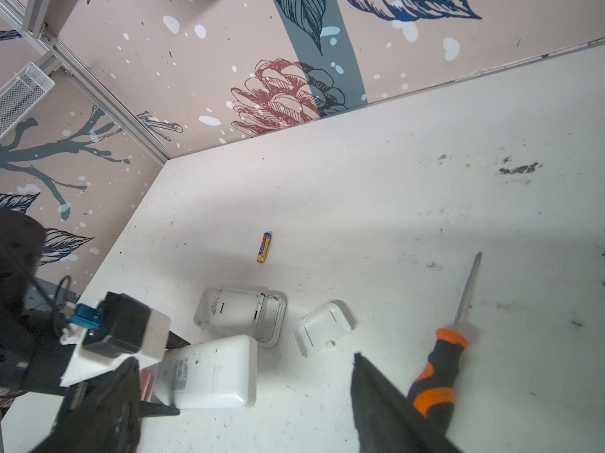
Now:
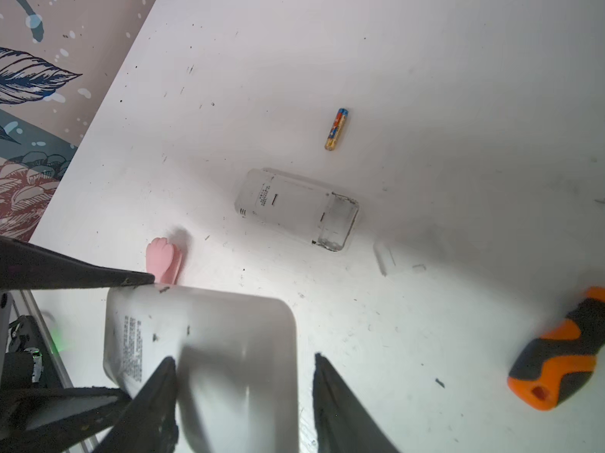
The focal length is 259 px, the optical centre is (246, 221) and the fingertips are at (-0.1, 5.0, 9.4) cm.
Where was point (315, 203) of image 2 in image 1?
[250, 304]
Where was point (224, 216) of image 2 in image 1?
[187, 331]
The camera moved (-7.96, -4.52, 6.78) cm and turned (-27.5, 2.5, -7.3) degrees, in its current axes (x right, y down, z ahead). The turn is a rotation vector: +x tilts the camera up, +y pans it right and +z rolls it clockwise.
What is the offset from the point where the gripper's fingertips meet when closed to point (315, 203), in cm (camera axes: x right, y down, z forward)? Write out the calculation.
In image 1: (250, 304)
Lens distortion: small
Corrected for the turn = (250, 304) rotated by (27.5, -2.5, 7.3) degrees = (236, 176)
Shift in x = 236 - 315 = -79 px
Pixels from centre = 236 - 246 = -10 px
Depth = (focal length * move right - pixels from centre * move ahead) / shift = (259 * (-7.96) - (-10) * 6.78) / (-79) = (-2061.64 - (-67.8)) / (-79) = -1993.84 / (-79) = 25.2 cm
Right of the camera = (x - centre x) * depth / focal length = (315 - 246) * 25.2 / 259 = 6.7 cm
Down from the camera = (y - centre y) * depth / focal length = (203 - 221) * 25.2 / 259 = -1.8 cm
From the fingertips = (right, down, depth) - fingertips = (6.7, -1.8, 25.2) - (-0.1, 5.0, 9.4) = (6.8, -6.8, 15.8) cm
Is that point where the fingertips would close? no
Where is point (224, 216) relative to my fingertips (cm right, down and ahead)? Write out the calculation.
In image 1: (187, 331)
Lens distortion: small
Corrected for the turn = (187, 331) rotated by (27.5, -2.5, 7.3) degrees = (174, 193)
Shift in x = 174 - 224 = -50 px
Pixels from centre = 174 - 246 = -72 px
Depth = (focal length * move right - pixels from centre * move ahead) / shift = (259 * (-7.96) - (-72) * 6.78) / (-50) = (-2061.64 - (-488.16)) / (-50) = -1573.48 / (-50) = 31.5 cm
Right of the camera = (x - centre x) * depth / focal length = (224 - 246) * 31.5 / 259 = -2.7 cm
Down from the camera = (y - centre y) * depth / focal length = (216 - 221) * 31.5 / 259 = -0.6 cm
From the fingertips = (right, down, depth) - fingertips = (-2.7, -0.6, 31.5) - (-0.1, 5.0, 9.4) = (-2.6, -5.6, 22.1) cm
Is that point where the fingertips would close? no
